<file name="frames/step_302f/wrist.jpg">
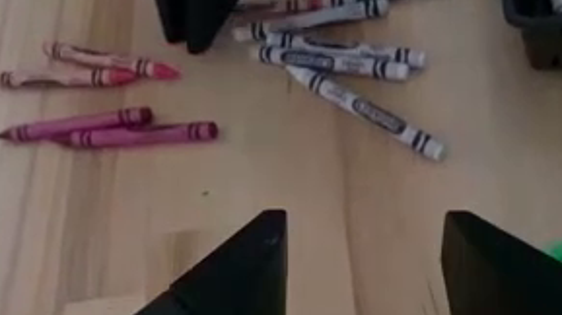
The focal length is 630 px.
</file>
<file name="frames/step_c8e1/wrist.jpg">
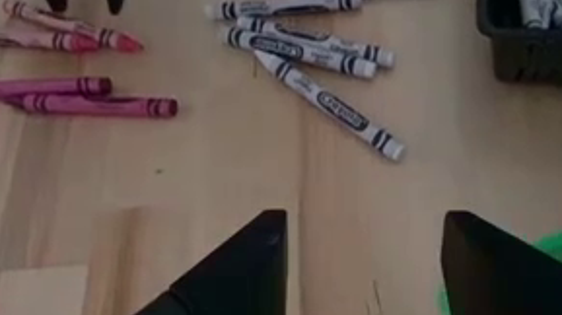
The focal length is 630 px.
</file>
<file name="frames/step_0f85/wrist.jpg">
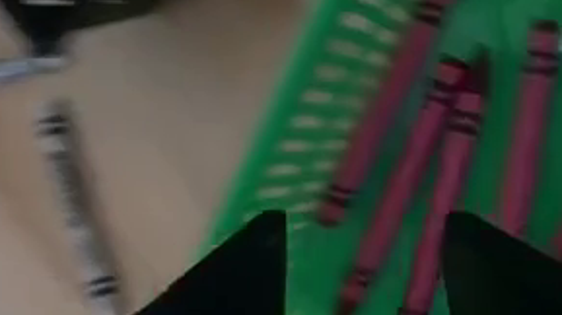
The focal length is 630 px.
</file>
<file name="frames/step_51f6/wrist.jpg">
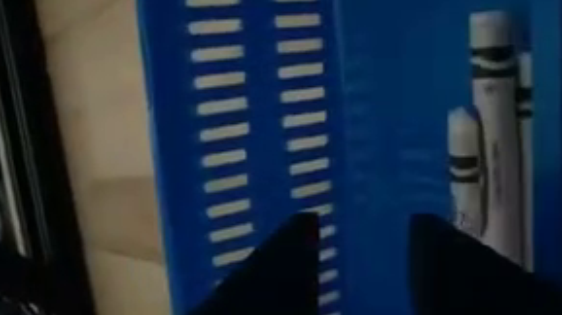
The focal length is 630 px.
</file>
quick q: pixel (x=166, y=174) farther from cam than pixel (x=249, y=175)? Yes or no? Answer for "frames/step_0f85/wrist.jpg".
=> Yes.
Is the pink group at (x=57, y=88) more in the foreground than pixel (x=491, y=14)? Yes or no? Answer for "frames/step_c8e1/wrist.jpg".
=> No.
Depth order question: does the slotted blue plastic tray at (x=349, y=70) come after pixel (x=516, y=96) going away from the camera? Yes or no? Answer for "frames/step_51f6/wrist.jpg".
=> Yes.
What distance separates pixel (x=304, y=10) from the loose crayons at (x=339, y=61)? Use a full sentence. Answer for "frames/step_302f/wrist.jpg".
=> In the real scene, pixel (x=304, y=10) and the loose crayons at (x=339, y=61) are separated by 4.3 centimeters, point to point.
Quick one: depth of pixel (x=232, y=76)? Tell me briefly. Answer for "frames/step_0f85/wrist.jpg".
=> The camera depth at pixel (x=232, y=76) is 21.2 centimeters.
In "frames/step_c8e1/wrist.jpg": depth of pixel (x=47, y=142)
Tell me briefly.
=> Measured from the camera, pixel (x=47, y=142) is 31.2 centimeters away.
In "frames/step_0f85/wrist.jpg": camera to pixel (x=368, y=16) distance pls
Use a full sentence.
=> As far as I can tell, pixel (x=368, y=16) is 15.8 centimeters from the camera.
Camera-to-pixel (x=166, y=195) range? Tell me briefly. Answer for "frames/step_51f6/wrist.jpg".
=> Pixel (x=166, y=195) is at a depth of 18.0 centimeters.
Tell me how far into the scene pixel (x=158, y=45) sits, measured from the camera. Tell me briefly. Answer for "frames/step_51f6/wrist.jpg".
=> From the lens, pixel (x=158, y=45) is about 17.1 centimeters away.
